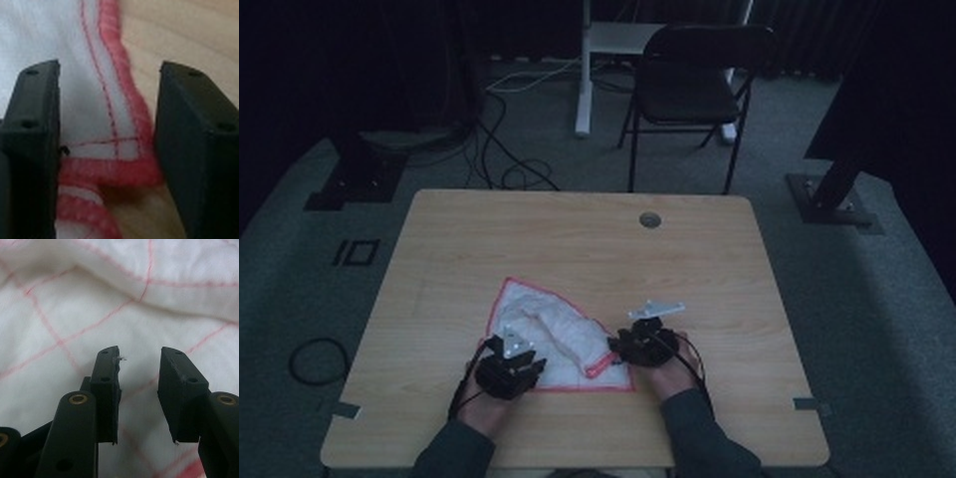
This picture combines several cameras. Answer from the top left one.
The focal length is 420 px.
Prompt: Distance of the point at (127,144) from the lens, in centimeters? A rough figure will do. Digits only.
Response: 10

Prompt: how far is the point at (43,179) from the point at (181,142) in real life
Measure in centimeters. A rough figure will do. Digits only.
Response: 3

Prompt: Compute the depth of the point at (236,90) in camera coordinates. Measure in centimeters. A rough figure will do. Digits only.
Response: 12

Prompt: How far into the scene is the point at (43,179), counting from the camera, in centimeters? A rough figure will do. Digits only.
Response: 7

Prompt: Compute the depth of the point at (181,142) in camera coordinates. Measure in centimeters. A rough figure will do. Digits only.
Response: 8

